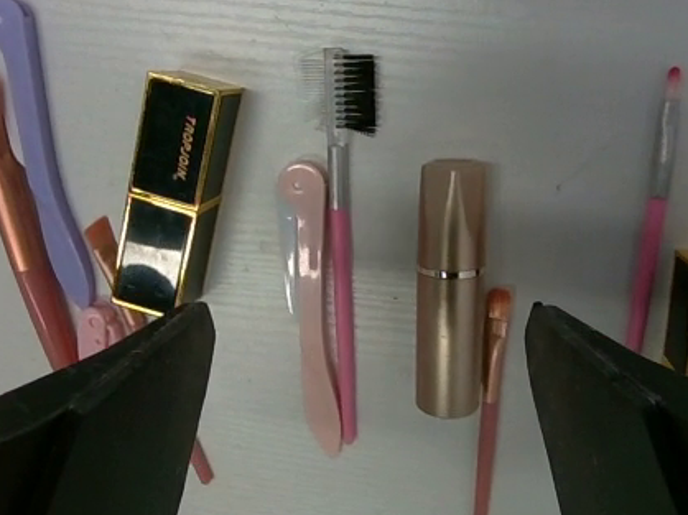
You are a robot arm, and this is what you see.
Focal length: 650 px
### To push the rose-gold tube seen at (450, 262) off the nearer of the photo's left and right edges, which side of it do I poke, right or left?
left

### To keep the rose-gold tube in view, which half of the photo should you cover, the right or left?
left

